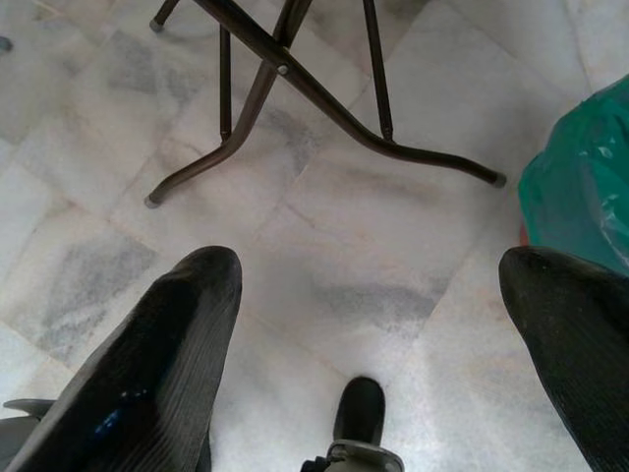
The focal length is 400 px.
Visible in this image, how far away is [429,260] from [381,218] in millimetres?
106

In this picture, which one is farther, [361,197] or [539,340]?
[361,197]

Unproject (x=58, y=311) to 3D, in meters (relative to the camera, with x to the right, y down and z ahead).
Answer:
(-0.465, 0.130, 0.722)

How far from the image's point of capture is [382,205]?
69.6 centimetres

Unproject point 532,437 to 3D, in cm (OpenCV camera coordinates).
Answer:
(32.2, 29.3, 59.4)

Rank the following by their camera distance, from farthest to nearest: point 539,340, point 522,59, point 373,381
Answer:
1. point 522,59
2. point 373,381
3. point 539,340

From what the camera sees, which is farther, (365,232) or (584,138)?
(365,232)

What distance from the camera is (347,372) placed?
635 mm

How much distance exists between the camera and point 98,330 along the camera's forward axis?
70.3cm

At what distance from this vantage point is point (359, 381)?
62.7 centimetres

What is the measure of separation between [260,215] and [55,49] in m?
0.64

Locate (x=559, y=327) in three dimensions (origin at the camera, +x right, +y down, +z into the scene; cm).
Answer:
(4.6, 1.7, 7.5)

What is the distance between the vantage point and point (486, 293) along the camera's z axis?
0.64 meters

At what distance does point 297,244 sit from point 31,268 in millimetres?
508

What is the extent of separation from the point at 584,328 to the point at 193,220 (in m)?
0.72

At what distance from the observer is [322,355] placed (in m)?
0.65

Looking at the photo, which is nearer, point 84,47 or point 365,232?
point 365,232

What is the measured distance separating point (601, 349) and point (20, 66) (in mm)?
1159

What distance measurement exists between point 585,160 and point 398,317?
0.35 m

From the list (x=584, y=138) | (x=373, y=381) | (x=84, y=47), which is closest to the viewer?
(x=584, y=138)

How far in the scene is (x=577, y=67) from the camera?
73.9cm

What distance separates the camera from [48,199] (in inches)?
31.01

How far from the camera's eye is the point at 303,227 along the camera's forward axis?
703 mm
